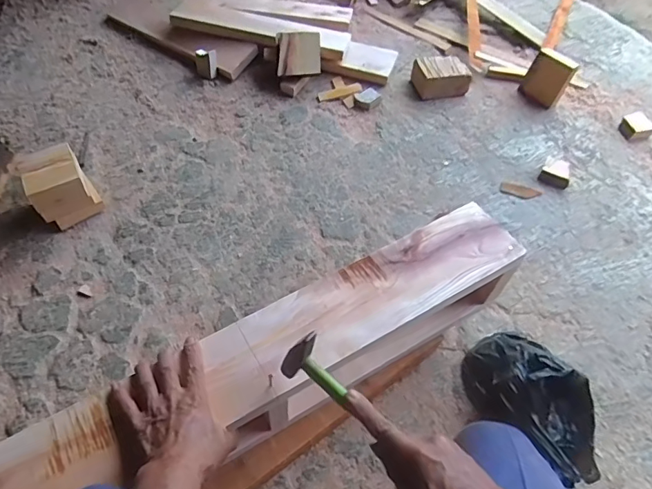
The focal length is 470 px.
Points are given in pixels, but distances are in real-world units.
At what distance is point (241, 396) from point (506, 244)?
1.376ft

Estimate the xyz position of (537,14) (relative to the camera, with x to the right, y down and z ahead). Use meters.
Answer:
(0.616, -0.678, 1.449)

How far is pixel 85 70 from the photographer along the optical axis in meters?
1.200

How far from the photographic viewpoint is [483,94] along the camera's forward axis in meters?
1.241

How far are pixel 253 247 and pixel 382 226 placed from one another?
265 millimetres

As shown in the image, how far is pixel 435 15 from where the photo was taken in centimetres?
143.7

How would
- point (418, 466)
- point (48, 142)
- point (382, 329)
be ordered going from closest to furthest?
point (418, 466) → point (382, 329) → point (48, 142)

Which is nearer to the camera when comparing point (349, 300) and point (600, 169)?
point (349, 300)

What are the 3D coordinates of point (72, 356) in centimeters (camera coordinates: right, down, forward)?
(-43.1, 19.0, 76.6)

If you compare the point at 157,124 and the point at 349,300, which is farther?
the point at 157,124

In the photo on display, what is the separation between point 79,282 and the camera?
846mm

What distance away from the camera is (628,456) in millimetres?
750

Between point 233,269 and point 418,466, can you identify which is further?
point 233,269

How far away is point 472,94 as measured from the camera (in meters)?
1.234

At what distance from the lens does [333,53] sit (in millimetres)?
1201

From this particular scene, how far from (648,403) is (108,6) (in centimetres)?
160.6

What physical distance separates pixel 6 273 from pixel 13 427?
0.973 ft

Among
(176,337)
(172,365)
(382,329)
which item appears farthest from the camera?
(176,337)

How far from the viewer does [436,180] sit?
1058 millimetres

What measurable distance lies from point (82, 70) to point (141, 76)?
0.161 metres

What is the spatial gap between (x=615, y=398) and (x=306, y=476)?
50.9cm

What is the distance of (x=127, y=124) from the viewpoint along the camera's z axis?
109.8 cm

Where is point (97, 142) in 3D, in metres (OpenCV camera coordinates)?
(-0.534, -0.238, 1.056)
